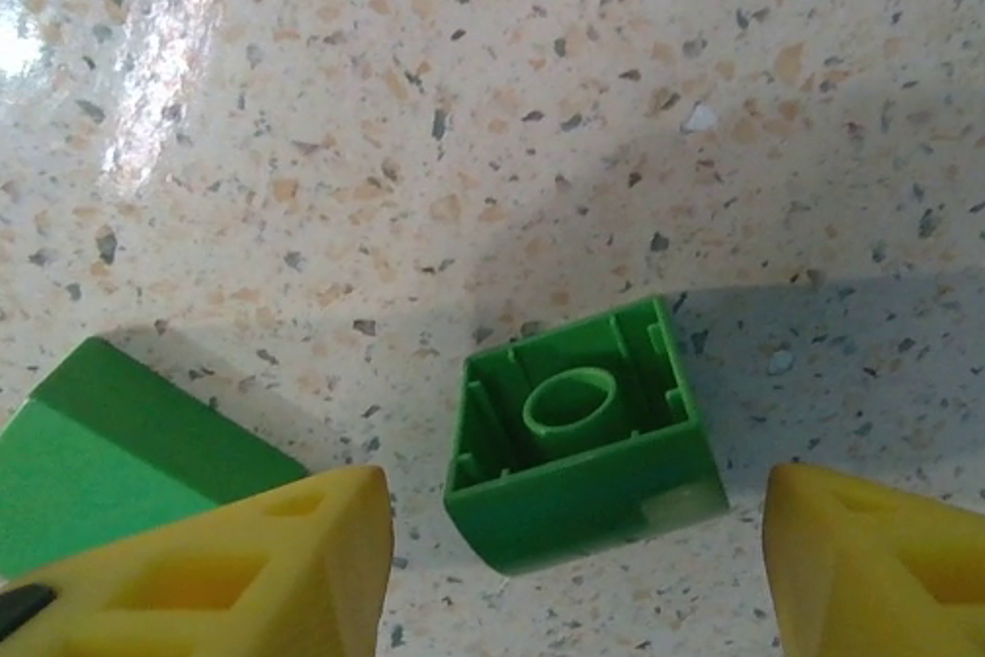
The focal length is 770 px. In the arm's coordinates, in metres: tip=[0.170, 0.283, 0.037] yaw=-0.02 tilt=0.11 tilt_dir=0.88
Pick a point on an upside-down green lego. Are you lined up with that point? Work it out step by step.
Upside-down green lego: pixel (583, 458)
Spot straight below the gripper: (577, 503)
Error right in the image ~ 0.000 m
Error up in the image ~ 0.007 m
Image right, in the arm's axes = (cos(yaw), sin(yaw)) = (cos(-0.02), sin(-0.02)) = (1.000, -0.020)
Image up, in the arm's axes = (-sin(yaw), cos(yaw)) = (0.020, 1.000)
Move = error right * image right + error up * image up = 0.000 * (1.000, -0.020) + 0.007 * (0.020, 1.000) = (0.000, 0.007) m
Target = tip + move = (0.170, 0.283) + (0.000, 0.007) = (0.170, 0.290) m
Distance to move = sqrt(0.000**2 + 0.007**2) = 0.007 m
Lined up (within 0.02 m)? 0.007 < 0.02, so yes
